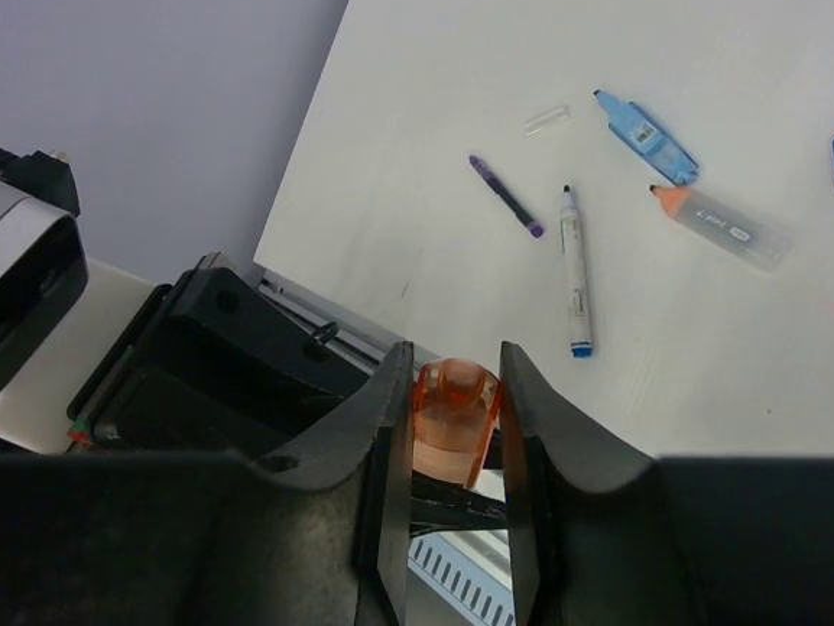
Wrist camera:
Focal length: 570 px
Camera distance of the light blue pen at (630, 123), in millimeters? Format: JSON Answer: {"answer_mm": 424}
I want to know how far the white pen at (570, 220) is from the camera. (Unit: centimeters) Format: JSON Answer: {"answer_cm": 44}
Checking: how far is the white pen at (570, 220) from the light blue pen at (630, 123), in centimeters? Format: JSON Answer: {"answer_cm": 8}
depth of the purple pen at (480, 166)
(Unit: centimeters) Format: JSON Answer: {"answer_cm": 51}
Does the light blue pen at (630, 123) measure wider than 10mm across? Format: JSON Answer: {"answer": true}
